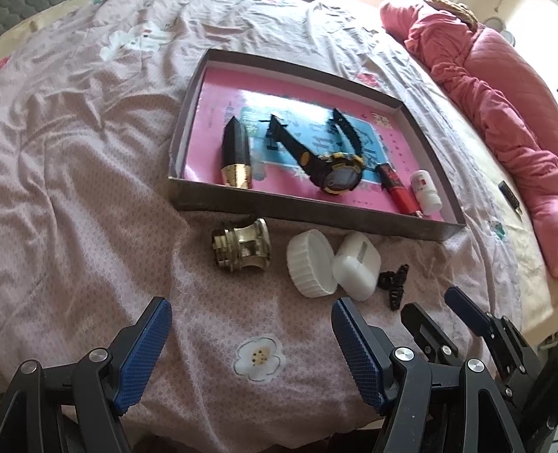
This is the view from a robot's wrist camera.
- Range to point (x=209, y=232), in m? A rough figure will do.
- Roughly 0.19m.
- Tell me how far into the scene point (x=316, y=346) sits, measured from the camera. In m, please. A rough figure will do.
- Roughly 0.18m.
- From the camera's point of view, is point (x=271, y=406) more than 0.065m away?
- Yes.
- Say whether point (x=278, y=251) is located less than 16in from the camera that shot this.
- Yes.
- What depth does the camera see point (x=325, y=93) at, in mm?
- Roughly 339mm.
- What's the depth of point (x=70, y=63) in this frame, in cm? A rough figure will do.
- Roughly 22cm.
